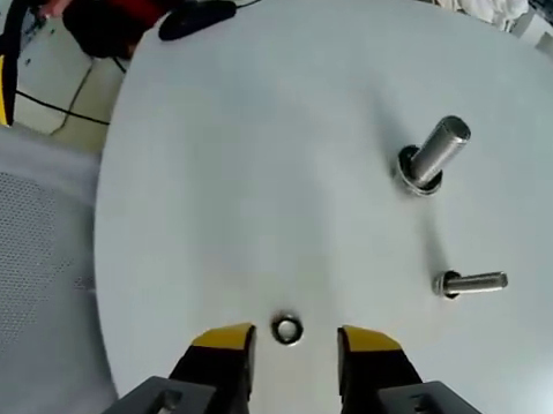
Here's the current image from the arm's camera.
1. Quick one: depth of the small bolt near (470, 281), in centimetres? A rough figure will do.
Looks like 11 centimetres.
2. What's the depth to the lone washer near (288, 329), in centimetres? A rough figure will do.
Maybe 14 centimetres.
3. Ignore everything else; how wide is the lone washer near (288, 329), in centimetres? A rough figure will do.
Approximately 2 centimetres.
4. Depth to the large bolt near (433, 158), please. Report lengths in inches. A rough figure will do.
5 inches.
